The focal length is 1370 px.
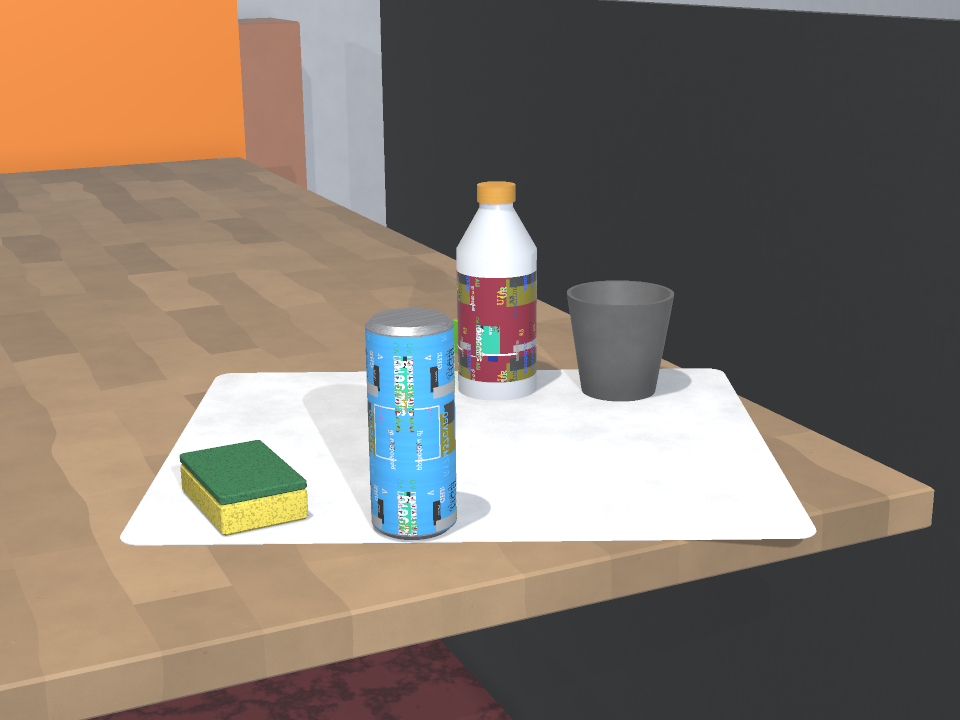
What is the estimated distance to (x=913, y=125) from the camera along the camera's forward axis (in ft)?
4.18

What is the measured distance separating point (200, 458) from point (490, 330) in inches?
10.82

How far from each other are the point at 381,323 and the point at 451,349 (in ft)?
0.15

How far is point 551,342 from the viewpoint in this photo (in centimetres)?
125.2

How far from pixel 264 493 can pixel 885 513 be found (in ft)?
1.32

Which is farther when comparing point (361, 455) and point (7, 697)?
point (361, 455)

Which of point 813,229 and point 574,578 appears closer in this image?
point 574,578

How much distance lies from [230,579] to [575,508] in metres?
0.23

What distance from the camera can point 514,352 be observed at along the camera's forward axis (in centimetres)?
108.2

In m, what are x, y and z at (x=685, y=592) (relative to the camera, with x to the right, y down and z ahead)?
(0.263, 0.297, 1.754)

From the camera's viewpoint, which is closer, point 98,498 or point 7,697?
point 7,697

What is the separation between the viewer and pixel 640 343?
1.07m

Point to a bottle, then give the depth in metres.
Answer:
(496, 300), 1.067 metres

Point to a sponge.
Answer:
[243, 487]

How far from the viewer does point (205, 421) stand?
3.439 feet

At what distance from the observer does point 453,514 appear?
0.84 meters

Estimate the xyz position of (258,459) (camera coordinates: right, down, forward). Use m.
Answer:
(-0.144, 0.065, 0.894)

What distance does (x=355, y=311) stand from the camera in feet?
4.48

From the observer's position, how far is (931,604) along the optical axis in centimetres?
133.5
